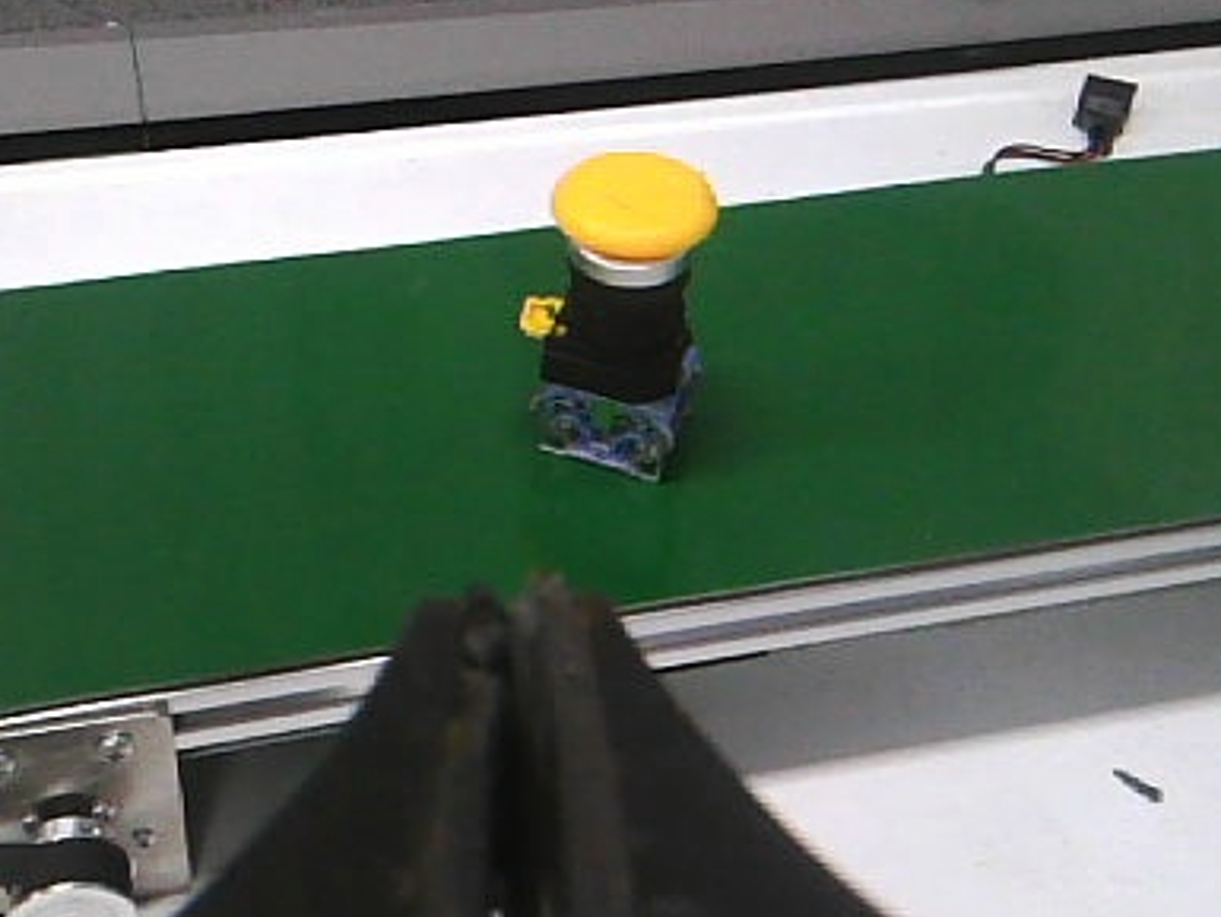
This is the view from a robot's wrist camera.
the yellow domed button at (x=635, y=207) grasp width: 1.4 in
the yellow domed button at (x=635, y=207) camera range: 13.4 in
